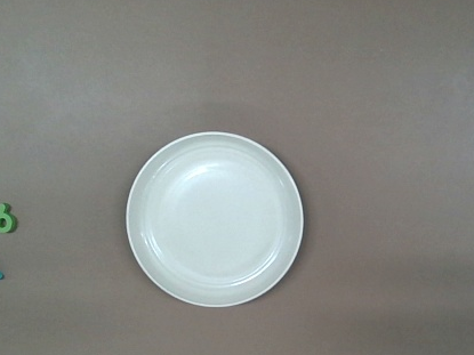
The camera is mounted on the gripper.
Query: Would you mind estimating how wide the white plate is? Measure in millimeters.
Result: Around 199 millimetres.
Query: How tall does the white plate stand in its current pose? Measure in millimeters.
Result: Around 20 millimetres.
